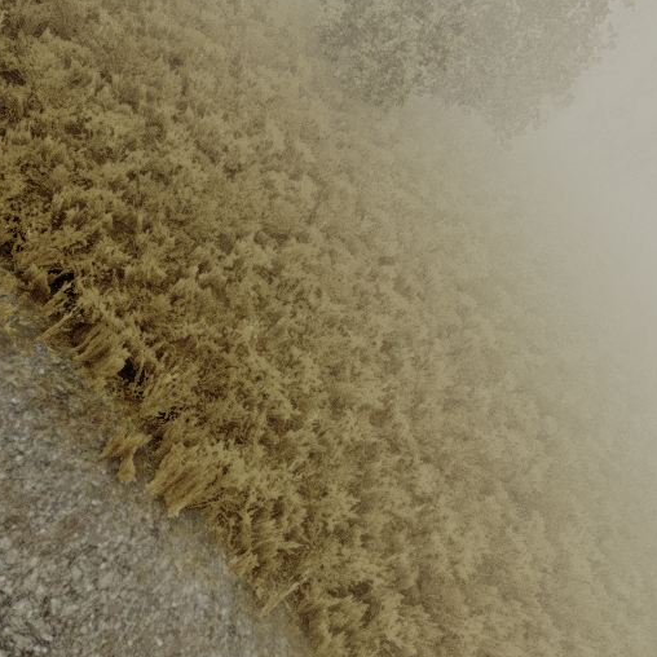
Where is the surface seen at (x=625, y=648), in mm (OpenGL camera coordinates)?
(4794, -5131, -7271)

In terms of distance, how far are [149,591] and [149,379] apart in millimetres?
1832

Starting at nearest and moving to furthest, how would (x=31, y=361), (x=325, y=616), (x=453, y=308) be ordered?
1. (x=31, y=361)
2. (x=325, y=616)
3. (x=453, y=308)

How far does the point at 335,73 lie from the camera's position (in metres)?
9.75

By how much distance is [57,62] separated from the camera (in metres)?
4.89

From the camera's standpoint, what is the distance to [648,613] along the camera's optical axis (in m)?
8.72

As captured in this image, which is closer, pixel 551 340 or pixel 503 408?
pixel 503 408

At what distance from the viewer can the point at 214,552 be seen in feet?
12.6

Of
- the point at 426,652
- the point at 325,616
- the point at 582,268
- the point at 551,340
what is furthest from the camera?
the point at 582,268

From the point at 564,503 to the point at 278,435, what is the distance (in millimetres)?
5565

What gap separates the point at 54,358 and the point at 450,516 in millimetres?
5012

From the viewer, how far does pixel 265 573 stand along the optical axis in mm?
4081

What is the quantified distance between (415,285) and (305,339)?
3317 mm

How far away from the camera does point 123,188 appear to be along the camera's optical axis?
5033 millimetres

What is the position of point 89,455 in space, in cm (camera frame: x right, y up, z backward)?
(-194, -102, -342)

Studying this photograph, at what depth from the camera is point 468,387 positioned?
855cm

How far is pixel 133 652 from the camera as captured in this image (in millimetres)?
3079

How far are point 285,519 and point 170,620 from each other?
143 centimetres

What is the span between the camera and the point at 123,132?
512 centimetres

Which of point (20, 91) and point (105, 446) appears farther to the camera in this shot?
point (20, 91)

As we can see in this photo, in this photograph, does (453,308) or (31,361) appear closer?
(31,361)

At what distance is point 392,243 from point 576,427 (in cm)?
666

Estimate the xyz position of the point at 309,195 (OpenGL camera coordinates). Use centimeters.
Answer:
(-33, 231, -699)
